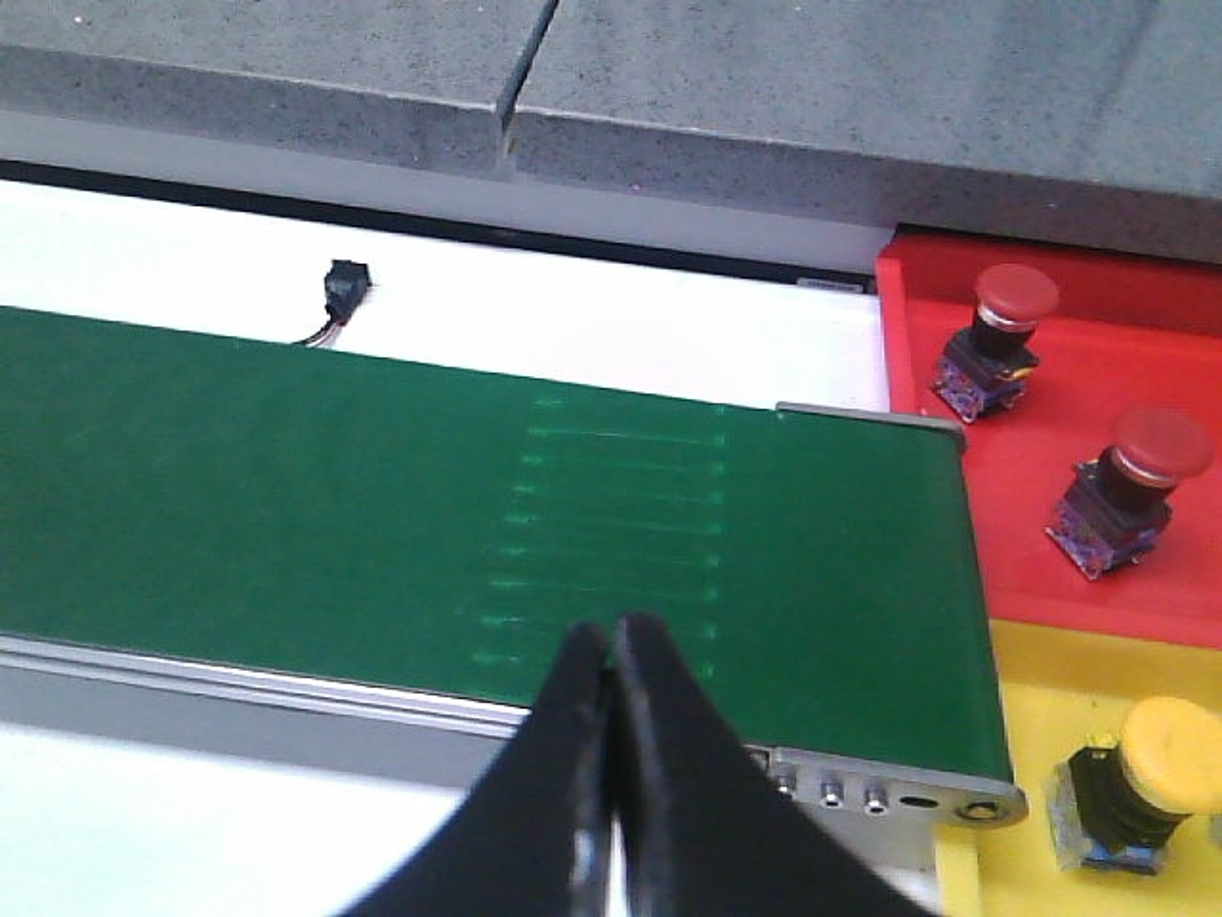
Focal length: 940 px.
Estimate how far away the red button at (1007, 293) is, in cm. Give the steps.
Actual size ≈ 3.6 cm
Opposite edges: (978, 293), (1058, 293)
Size in the image = 1058 - 978 = 80 px
Distance = focal length × actual size / size in the image = 940 × 3.6 / 80 = 42.3 cm
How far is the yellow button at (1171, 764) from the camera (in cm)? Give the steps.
Actual size ≈ 3.5 cm
Opposite edges: (1171, 698), (1171, 810)
Size in the image = 810 - 698 = 112 px
Distance = focal length × actual size / size in the image = 940 × 3.5 / 112 = 29.4 cm
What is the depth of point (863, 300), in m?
0.555
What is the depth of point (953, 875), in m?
0.315
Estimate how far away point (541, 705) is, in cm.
9.1
